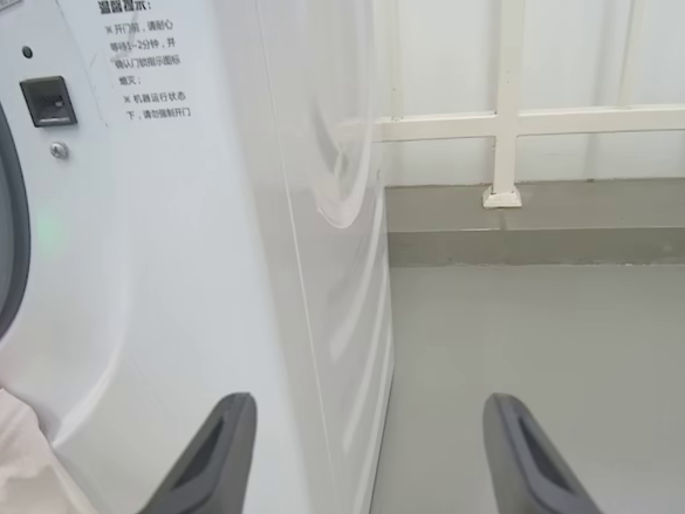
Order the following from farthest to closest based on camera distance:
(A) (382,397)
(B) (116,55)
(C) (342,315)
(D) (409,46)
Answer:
(D) (409,46), (A) (382,397), (C) (342,315), (B) (116,55)

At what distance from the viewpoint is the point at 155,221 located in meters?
0.282

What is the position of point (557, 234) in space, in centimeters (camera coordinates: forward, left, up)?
(105.3, -38.5, 4.0)

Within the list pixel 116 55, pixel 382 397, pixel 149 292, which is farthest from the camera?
pixel 382 397

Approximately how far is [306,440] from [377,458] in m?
0.330

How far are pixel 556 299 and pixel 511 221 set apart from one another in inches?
7.49

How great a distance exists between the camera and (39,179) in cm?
30.6

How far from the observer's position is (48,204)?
0.310m

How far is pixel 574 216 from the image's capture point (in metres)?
1.096

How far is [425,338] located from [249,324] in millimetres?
634

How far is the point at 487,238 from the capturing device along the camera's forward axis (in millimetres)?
1077

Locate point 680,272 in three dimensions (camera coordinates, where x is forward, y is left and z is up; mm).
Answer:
(1012, -594, -25)

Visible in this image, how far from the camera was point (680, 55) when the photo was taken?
107.9 cm

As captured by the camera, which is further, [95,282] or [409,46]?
[409,46]

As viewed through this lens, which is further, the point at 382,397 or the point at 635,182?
the point at 635,182

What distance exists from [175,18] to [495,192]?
983 mm

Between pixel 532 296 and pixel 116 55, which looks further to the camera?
pixel 532 296

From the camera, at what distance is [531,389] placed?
30.12 inches

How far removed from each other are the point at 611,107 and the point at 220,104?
1026mm

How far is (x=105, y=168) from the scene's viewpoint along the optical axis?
0.294 metres

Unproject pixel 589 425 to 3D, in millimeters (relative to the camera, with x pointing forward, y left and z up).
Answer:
(690, -308, -208)

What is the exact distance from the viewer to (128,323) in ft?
1.030

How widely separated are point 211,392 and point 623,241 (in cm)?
92.1
